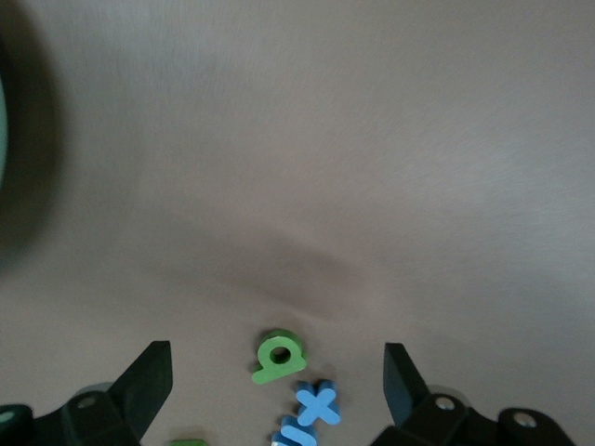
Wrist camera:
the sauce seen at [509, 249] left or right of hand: No sauce in view.
blue cross letter visible: 1.
